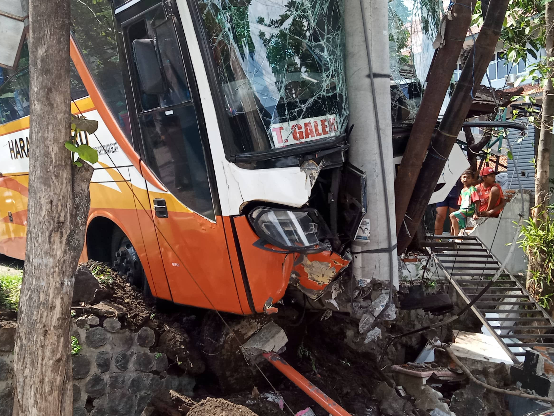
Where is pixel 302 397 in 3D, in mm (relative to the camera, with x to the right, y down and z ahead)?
(224, 1706, 5150)

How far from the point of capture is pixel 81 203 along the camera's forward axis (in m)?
3.39

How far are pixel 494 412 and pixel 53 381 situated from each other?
5.07 meters

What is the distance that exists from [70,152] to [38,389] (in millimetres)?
1405

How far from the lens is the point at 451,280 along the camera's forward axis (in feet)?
24.9

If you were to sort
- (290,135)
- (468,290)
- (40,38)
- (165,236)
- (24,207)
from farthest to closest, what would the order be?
(468,290), (24,207), (165,236), (290,135), (40,38)

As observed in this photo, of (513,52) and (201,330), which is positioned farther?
(513,52)

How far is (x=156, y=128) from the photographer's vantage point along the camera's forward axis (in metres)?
4.56

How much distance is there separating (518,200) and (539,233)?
2.17m

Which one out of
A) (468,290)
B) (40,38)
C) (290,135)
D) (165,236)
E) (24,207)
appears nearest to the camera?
(40,38)

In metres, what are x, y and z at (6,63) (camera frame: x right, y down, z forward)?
(-2.26, -1.20, 4.49)

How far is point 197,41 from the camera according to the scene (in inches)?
159

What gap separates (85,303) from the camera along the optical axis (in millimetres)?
5022

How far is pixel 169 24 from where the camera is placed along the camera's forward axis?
13.6 ft

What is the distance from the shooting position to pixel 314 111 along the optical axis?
166 inches

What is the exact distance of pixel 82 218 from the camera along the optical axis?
3.40m

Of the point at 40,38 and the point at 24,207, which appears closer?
the point at 40,38

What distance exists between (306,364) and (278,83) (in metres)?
2.99

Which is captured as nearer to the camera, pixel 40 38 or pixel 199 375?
pixel 40 38

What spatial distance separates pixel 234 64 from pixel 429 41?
2.16 metres

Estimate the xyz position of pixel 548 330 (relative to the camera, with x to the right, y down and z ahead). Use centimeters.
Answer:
(365, 163, 777)

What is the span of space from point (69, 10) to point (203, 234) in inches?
77.0

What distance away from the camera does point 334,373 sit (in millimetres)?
5752
